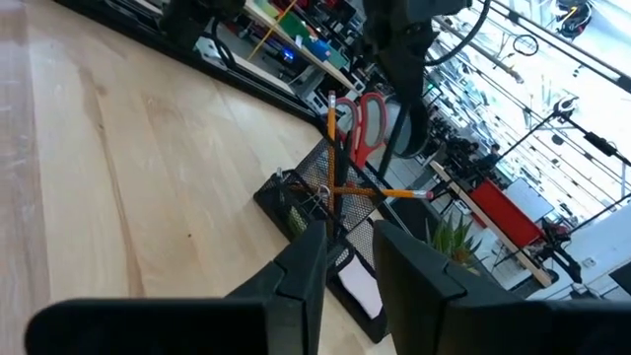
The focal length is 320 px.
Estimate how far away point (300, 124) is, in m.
0.684
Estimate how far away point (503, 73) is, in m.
3.698
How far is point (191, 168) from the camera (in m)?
0.317
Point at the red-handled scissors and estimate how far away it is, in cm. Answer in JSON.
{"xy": [369, 114], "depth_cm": 40.1}
